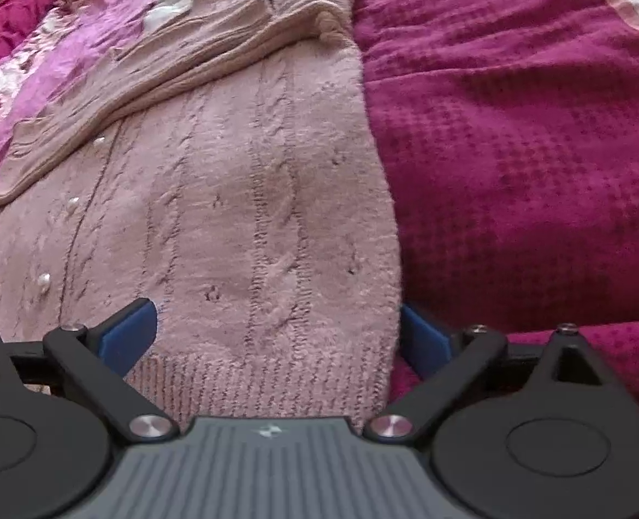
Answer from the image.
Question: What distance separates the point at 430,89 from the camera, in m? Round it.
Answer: 0.18 m

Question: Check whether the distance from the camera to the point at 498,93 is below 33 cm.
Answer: yes

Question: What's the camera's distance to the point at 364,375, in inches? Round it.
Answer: 5 in

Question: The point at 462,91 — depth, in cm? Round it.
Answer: 17 cm

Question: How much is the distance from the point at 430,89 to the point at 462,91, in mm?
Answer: 16 mm

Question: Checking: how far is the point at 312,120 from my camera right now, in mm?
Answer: 198 mm

